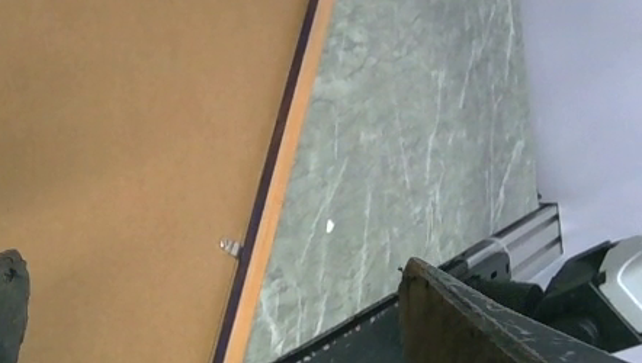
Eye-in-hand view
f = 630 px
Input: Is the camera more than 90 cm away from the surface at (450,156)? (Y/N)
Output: N
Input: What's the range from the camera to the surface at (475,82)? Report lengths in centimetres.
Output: about 67.1 cm
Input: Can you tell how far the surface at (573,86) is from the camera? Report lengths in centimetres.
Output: about 81.3 cm
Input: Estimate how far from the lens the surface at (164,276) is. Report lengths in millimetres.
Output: about 324 mm
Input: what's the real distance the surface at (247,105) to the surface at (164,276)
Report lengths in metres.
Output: about 0.117 m
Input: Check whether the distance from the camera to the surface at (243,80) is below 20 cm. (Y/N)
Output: N
